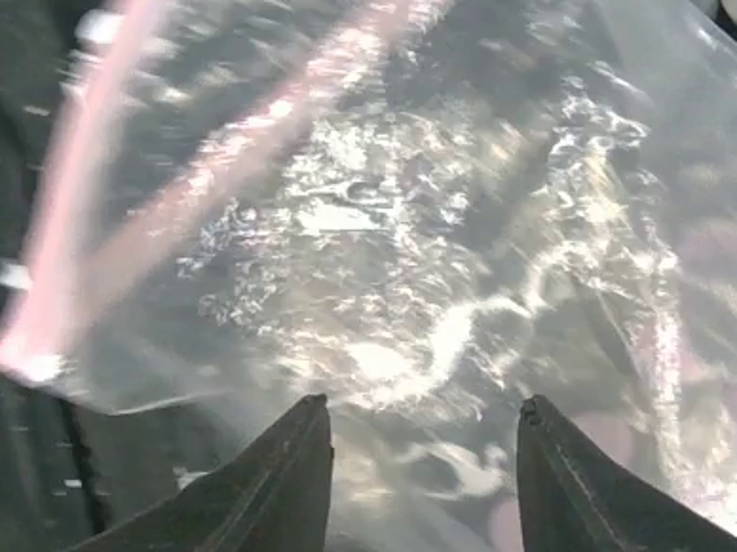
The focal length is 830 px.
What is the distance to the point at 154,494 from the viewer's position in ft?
0.990

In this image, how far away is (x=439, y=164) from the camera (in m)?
0.286

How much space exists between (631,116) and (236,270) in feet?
0.479

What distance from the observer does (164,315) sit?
0.294 meters

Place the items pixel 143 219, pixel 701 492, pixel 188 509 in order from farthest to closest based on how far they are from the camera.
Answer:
pixel 143 219, pixel 701 492, pixel 188 509

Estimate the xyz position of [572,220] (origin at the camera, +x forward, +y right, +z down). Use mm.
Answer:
(277, 70, -19)

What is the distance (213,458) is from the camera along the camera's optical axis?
0.973 ft

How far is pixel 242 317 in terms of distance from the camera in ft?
0.959

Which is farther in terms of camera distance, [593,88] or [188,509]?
[593,88]

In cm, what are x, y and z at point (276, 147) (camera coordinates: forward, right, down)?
(29.6, -3.2, -4.5)

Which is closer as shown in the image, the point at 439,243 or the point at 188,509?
the point at 188,509

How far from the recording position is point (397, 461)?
0.930ft

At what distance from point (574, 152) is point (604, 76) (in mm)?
28

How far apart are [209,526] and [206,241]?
214mm

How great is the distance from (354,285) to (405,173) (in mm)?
43

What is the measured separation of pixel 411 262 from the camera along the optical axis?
0.286m

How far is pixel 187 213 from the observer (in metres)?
0.295

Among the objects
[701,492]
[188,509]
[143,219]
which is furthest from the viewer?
[143,219]

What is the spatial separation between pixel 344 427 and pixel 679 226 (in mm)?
133

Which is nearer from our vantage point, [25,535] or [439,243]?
[439,243]

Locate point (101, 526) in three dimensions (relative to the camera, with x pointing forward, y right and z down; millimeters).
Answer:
(305, -97, 92)

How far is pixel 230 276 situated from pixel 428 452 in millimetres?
92

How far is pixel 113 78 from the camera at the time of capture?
1.008 ft
